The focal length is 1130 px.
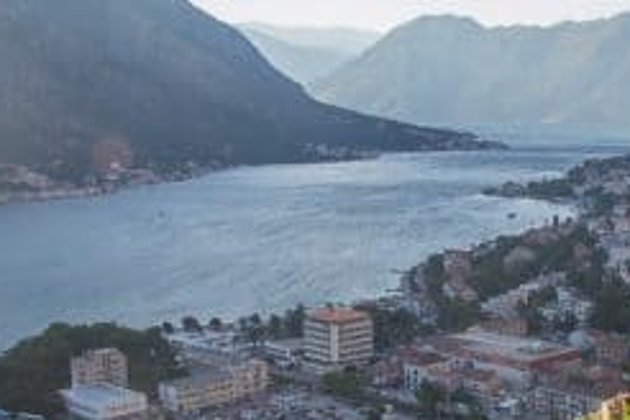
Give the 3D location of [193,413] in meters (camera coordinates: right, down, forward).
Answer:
(-5.52, 9.33, 51.84)

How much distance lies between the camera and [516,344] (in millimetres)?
61208

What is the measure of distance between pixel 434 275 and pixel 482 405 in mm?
25306

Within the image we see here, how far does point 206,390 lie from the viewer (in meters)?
52.8

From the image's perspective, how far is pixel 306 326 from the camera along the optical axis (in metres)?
60.1

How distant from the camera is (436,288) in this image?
72.5 meters

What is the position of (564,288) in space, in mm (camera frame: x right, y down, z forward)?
(16985, 5284, 75287)

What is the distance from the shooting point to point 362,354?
2324 inches

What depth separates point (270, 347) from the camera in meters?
59.6

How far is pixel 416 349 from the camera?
6066 cm

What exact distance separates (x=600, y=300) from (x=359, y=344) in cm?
1759

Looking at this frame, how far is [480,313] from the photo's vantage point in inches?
2701

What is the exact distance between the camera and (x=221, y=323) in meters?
64.2

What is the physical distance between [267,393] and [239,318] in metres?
12.3

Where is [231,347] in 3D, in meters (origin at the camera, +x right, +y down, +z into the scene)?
(-4.37, 7.30, 60.22)
